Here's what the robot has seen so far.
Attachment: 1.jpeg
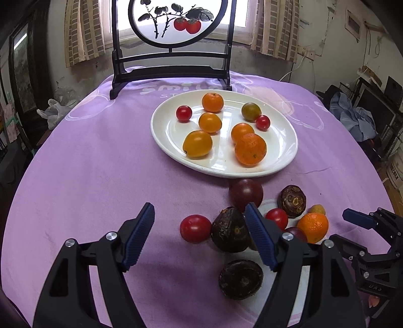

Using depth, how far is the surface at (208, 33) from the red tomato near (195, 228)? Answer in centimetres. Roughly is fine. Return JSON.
{"estimate_cm": 43}
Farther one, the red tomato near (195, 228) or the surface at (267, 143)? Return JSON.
{"estimate": "surface at (267, 143)"}
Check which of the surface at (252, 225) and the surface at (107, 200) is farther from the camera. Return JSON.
{"estimate": "surface at (107, 200)"}
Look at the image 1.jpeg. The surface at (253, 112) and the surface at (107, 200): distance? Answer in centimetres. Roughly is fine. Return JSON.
{"estimate_cm": 29}
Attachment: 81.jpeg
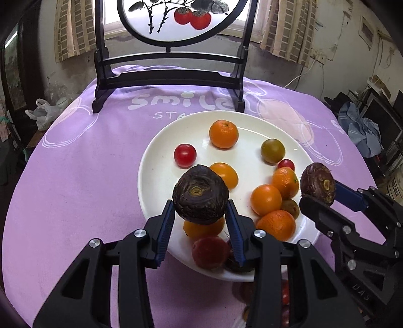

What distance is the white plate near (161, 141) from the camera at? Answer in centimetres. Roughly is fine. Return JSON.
{"estimate_cm": 21}
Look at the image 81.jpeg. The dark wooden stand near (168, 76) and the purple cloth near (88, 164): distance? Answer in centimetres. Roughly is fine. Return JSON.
{"estimate_cm": 27}
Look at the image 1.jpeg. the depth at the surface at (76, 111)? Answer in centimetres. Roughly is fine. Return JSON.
{"estimate_cm": 31}
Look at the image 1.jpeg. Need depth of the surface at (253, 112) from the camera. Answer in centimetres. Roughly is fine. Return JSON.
{"estimate_cm": 28}
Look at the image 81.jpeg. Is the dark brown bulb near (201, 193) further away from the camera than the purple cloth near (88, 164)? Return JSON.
{"estimate": false}
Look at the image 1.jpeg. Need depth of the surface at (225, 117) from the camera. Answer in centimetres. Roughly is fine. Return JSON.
{"estimate_cm": 30}
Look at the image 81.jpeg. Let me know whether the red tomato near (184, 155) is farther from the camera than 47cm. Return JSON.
{"estimate": false}
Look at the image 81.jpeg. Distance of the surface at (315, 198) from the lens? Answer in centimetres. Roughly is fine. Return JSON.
{"estimate_cm": 9}
